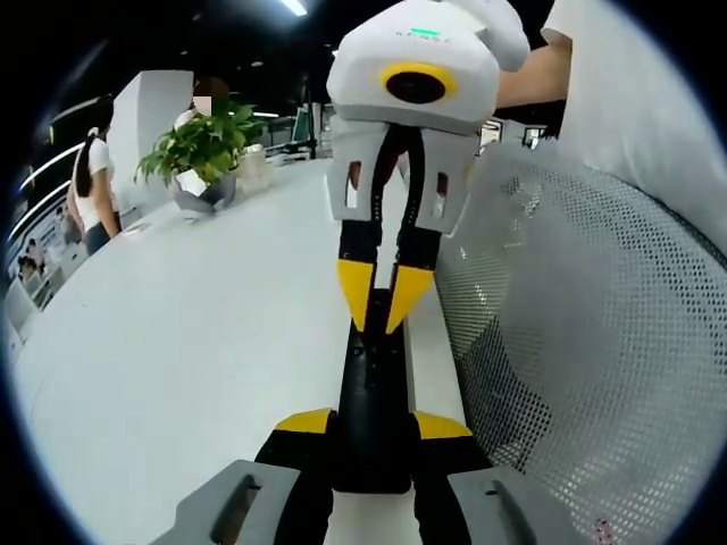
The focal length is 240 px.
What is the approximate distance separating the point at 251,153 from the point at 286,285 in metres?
0.51

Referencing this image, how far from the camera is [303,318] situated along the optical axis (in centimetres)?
19.7

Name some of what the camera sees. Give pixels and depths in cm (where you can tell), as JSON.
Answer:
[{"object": "white table", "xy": [193, 352], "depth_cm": 15.6}, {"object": "person", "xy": [93, 187]}, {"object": "potted plant", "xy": [205, 148], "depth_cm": 40.8}, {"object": "slim black remote control", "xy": [373, 392], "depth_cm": 13.2}, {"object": "white perforated mesh panel", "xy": [568, 318]}]

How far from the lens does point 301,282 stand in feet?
0.79

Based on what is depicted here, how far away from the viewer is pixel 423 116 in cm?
9.7

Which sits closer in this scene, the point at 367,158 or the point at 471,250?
the point at 367,158

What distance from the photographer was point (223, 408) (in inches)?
4.87

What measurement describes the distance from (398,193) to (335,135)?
450mm

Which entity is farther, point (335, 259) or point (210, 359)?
point (335, 259)

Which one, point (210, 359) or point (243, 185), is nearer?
point (210, 359)

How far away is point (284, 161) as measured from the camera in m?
1.22

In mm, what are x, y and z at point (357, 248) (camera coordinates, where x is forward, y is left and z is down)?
(137, 11, -26)

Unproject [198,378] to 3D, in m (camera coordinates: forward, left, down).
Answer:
(0.138, 0.136, 0.066)

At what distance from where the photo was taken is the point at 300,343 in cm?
17.5

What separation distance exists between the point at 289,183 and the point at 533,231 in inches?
29.30

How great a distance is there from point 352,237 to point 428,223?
45mm

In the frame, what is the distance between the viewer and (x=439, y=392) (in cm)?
14.1

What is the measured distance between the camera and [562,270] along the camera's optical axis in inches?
4.82
